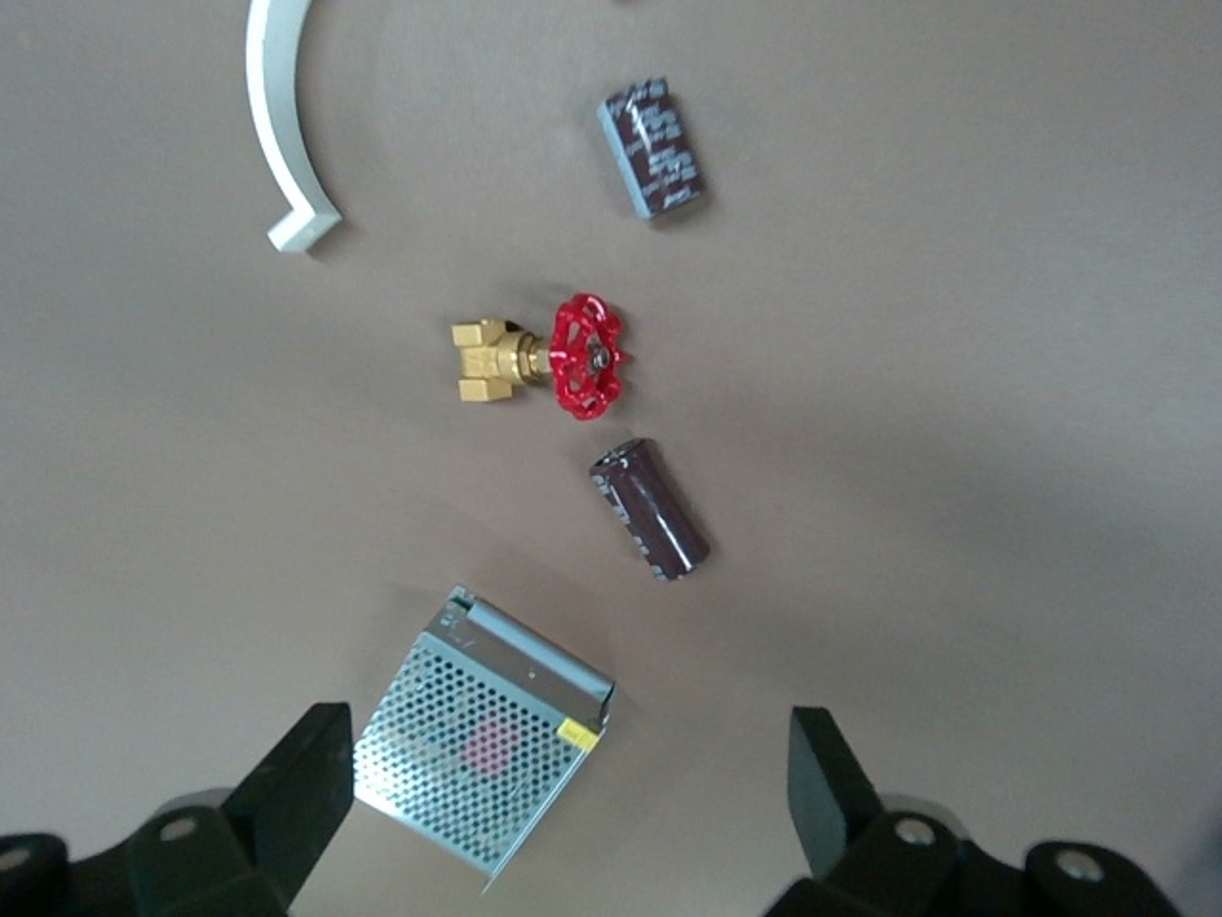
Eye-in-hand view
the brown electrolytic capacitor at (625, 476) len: 0.065 metres
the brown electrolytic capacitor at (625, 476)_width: 0.026 metres
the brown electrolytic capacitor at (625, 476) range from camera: 0.327 metres
